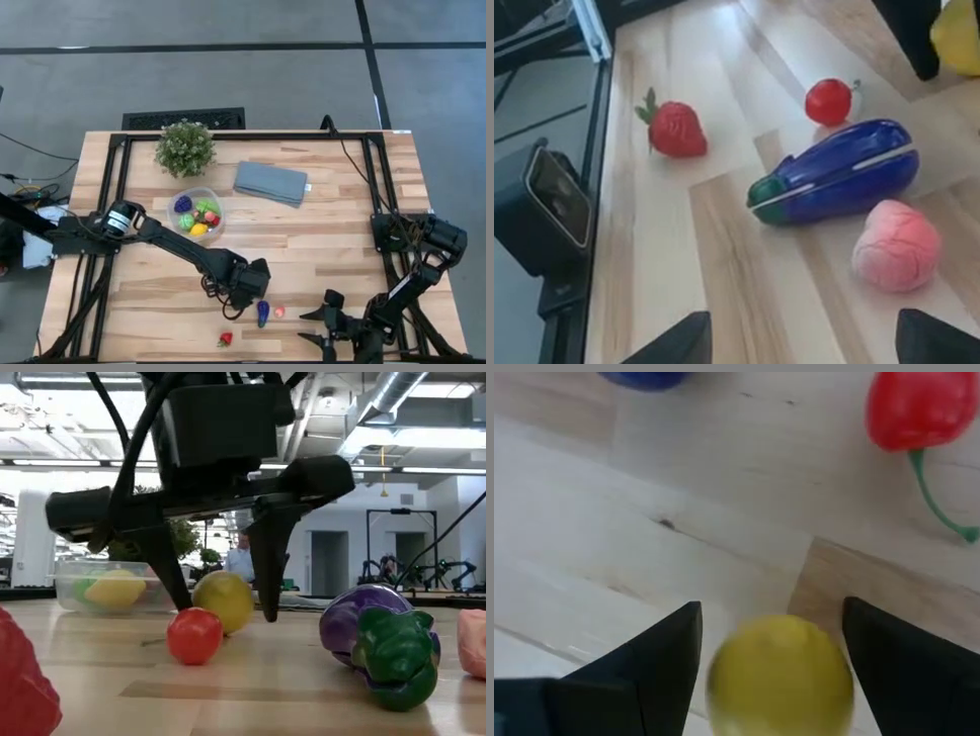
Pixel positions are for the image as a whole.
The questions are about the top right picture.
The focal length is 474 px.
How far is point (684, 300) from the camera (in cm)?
19.8
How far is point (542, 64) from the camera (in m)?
0.554
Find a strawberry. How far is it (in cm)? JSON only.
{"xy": [676, 128], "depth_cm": 27.3}
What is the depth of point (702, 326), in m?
0.095
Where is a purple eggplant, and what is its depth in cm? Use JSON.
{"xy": [835, 171], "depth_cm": 19.1}
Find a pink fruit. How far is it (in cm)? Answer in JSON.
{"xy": [898, 247], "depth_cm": 15.6}
